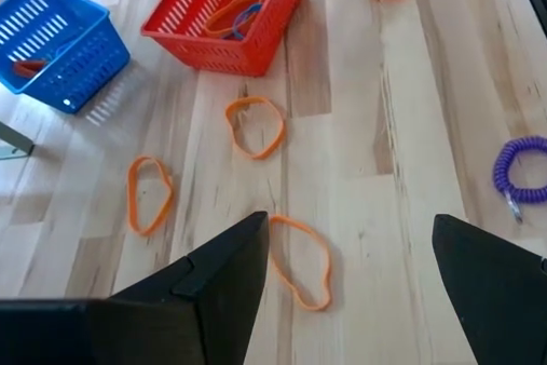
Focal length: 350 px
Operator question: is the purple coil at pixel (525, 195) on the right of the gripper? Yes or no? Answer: Yes.
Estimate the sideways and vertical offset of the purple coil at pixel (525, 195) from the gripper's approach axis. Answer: It's 12.7 centimetres to the right and 3.7 centimetres down in the gripper's frame.
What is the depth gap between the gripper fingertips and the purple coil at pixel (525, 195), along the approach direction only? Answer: I'd say 11.5 centimetres.
